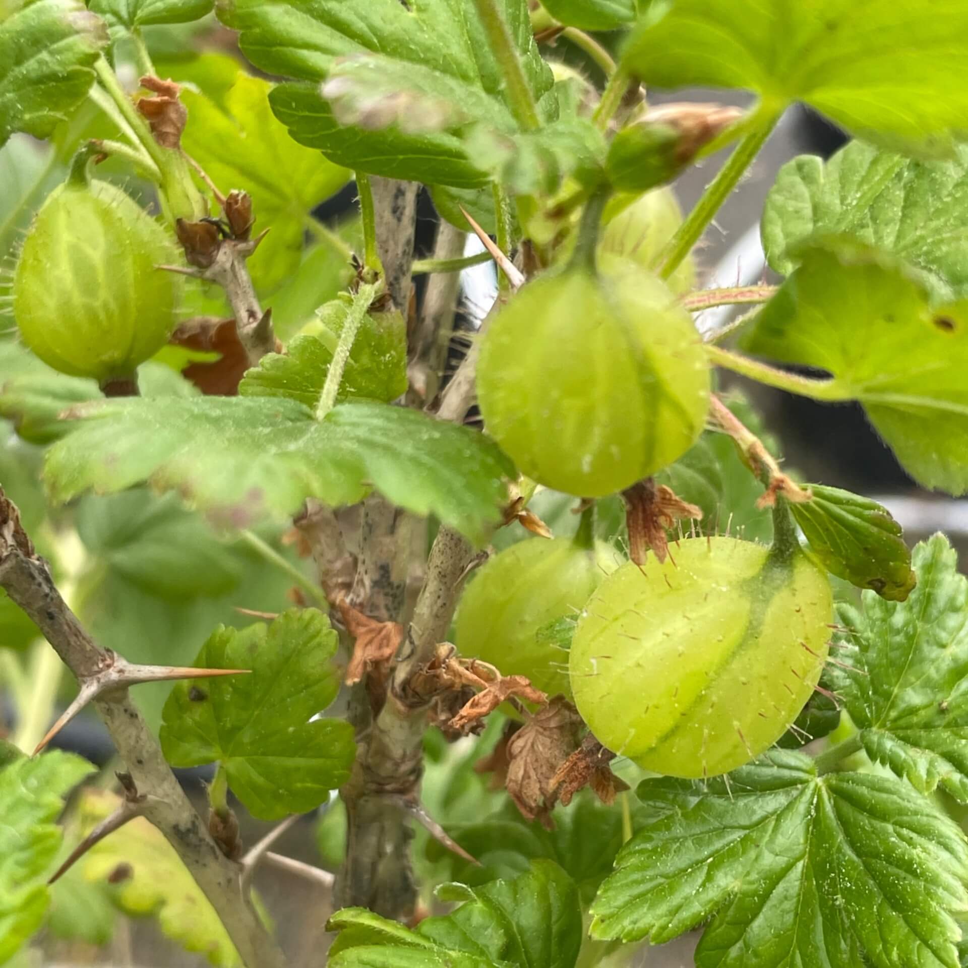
[request] Range to the thorn at (x=123, y=679)? In centimetres, please. Roughly is fine.
[reply] 11 centimetres
[request] What is the real-world size of the thorn at (x=123, y=679) at its longest? In centimetres, please. Roughly is fine.
[reply] 2 centimetres
[request] How far does the gooseberry stem at (x=717, y=193) lie from the point of view of this shot? In centimetres, please. Roughly is fine.
[reply] 10 centimetres
